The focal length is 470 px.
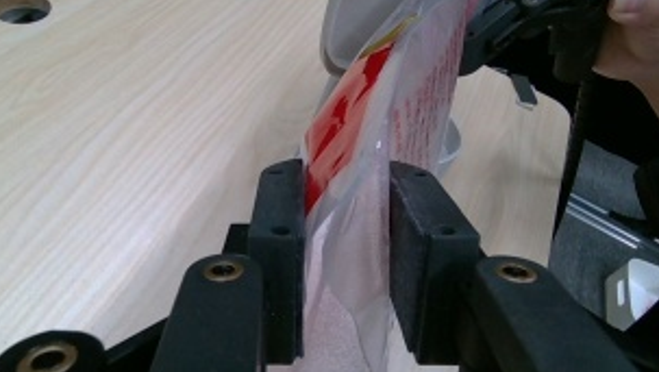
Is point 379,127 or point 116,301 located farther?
point 116,301

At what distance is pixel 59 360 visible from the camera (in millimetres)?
59

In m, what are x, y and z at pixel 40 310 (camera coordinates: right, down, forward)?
(-0.174, 0.075, 0.274)

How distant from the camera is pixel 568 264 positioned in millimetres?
1249

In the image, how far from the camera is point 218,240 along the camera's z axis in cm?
33.3

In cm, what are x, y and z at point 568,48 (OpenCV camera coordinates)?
(15.4, -8.8, 31.2)

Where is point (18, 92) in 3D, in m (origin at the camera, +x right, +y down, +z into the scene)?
(-0.245, -0.074, 0.364)

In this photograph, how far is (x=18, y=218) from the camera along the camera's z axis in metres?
0.304

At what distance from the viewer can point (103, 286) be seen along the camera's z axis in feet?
0.959

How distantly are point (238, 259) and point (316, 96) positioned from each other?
15.10 inches

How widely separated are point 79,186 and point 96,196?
0.015 meters

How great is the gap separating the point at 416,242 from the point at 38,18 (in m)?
0.474

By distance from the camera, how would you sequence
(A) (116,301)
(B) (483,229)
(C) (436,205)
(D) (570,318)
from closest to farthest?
(D) (570,318)
(C) (436,205)
(A) (116,301)
(B) (483,229)

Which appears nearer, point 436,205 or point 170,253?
point 436,205

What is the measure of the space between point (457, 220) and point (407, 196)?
13 mm

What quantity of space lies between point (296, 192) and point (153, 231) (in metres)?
0.255

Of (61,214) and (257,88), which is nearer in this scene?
(61,214)

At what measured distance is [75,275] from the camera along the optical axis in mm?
291

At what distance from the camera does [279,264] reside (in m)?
0.081

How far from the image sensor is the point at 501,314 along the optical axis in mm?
66

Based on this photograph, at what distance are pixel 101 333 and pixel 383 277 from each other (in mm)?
240

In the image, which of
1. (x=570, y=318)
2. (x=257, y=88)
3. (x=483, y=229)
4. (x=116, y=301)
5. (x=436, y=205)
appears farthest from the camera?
(x=257, y=88)

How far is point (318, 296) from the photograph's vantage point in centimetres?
9.6
